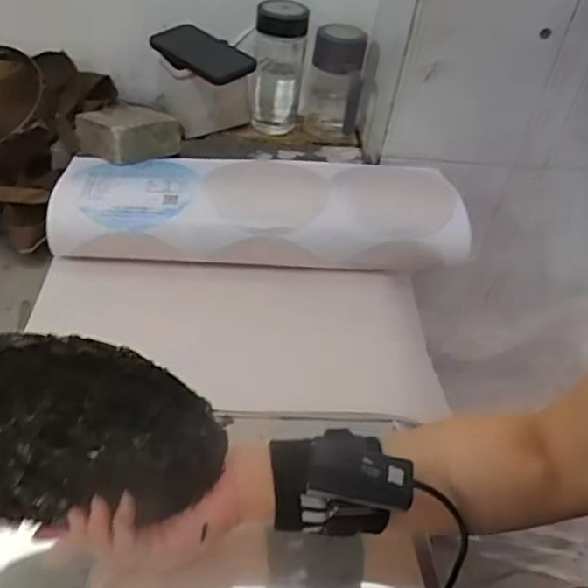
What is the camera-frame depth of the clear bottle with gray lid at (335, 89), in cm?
95.6
